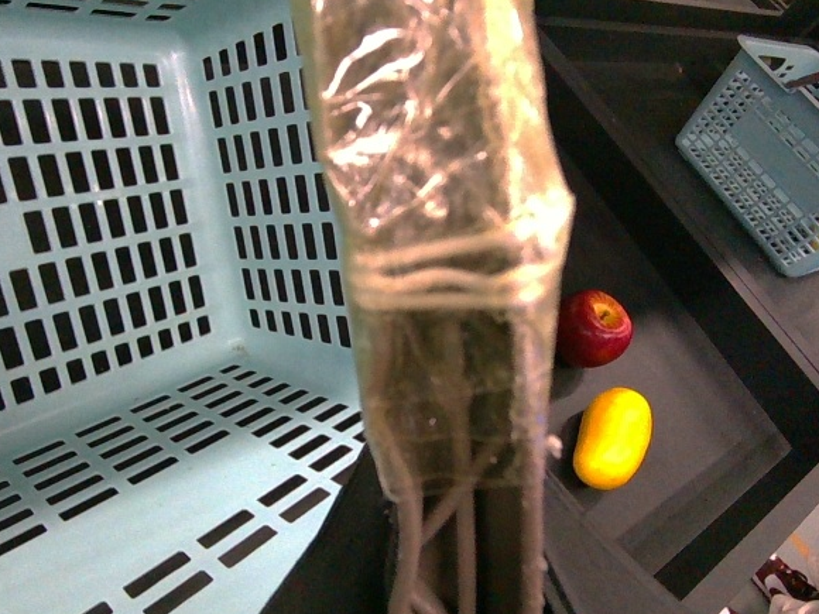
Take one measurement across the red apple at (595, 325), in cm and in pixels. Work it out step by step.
Actual span ~ 8.2 cm
Edge pixels: (595, 290), (595, 367)
Apparent span = 367 - 290 = 77 px
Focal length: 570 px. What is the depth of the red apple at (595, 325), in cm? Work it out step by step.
Distance from the camera = focal length * actual span / apparent span = 570 * 8.2 / 77 = 60.7 cm
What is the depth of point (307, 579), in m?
0.063
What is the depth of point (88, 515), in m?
0.243
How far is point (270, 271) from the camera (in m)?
0.333
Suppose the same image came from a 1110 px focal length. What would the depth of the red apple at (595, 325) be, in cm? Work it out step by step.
Distance from the camera = focal length * actual span / apparent span = 1110 * 8.2 / 77 = 118.2 cm
